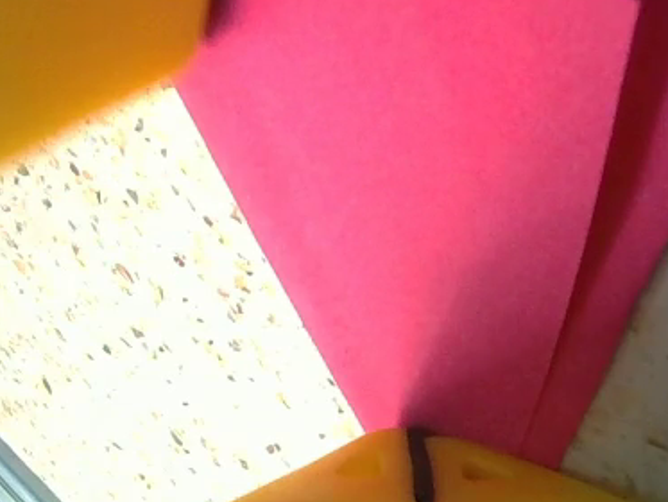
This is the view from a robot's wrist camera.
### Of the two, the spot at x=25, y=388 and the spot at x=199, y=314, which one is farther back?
the spot at x=25, y=388

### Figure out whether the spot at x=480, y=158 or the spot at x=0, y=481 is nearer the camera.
Looks like the spot at x=480, y=158.

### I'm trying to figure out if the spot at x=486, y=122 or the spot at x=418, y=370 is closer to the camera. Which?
The spot at x=486, y=122, it seems.

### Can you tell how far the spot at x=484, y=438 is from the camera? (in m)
Close to 0.082m.

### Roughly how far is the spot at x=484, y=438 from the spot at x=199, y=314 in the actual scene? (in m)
Roughly 0.055m.

